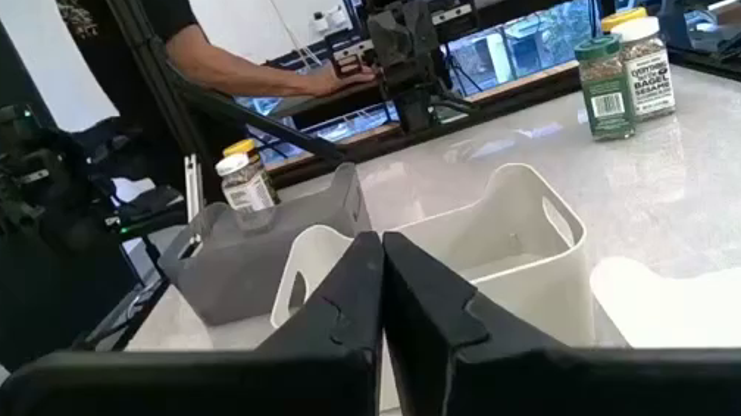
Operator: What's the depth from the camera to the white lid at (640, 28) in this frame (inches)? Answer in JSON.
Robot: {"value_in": 20.2}
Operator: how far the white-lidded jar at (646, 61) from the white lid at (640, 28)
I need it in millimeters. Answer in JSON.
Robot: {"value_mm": 35}
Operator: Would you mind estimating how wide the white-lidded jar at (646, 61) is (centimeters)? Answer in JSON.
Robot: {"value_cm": 4.4}
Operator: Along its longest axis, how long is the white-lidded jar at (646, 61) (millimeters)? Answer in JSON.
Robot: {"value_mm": 110}
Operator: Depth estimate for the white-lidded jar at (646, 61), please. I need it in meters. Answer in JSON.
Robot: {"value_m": 0.516}
